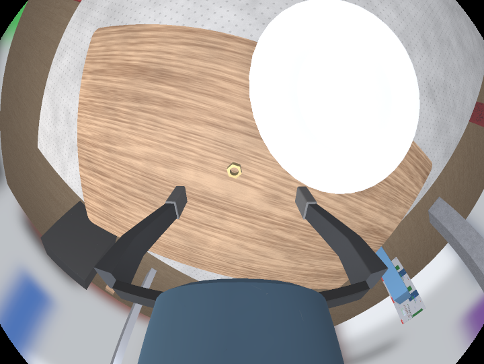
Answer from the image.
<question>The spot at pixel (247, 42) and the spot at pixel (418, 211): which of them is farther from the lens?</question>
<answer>the spot at pixel (418, 211)</answer>
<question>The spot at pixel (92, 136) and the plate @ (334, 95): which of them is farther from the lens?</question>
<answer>the spot at pixel (92, 136)</answer>
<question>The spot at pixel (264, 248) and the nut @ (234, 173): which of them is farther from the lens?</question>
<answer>the spot at pixel (264, 248)</answer>
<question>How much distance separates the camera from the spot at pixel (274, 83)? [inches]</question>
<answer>6.2 inches</answer>
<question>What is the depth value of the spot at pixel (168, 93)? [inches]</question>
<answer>6.9 inches</answer>
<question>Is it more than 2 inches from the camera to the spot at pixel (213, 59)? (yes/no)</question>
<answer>yes</answer>
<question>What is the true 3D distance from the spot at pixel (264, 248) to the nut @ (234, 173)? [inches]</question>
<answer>5.7 inches</answer>
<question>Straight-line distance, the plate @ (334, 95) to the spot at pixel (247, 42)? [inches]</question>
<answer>4.5 inches</answer>
